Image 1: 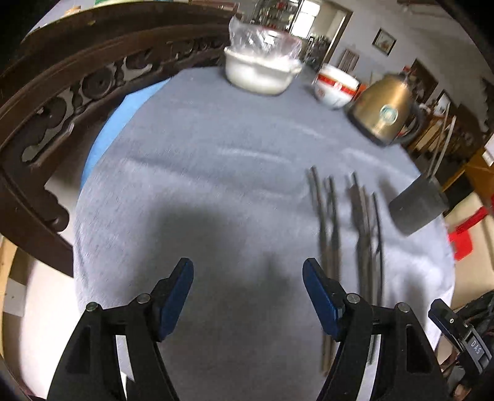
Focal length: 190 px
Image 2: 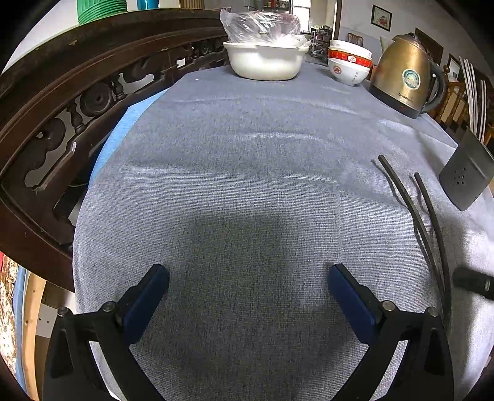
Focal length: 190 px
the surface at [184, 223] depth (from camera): 5.2in
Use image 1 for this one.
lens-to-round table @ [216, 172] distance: 8.2in
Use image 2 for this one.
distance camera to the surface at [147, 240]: 4.9in
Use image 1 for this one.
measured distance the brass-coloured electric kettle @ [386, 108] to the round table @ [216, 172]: 18.2in
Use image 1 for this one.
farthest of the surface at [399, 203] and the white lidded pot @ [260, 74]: The white lidded pot @ [260, 74]
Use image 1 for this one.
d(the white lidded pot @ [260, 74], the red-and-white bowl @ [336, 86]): 8.5in
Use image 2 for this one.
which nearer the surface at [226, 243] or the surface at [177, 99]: The surface at [226, 243]
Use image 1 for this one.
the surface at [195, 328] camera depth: 4.9in
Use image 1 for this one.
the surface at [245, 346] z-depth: 5.0in
